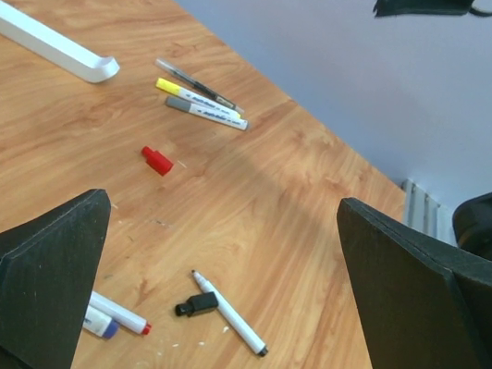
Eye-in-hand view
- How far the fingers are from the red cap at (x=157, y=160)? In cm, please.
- approximately 25 centimeters
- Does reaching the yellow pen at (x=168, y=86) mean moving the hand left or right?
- left
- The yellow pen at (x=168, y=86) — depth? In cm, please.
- approximately 51 centimeters
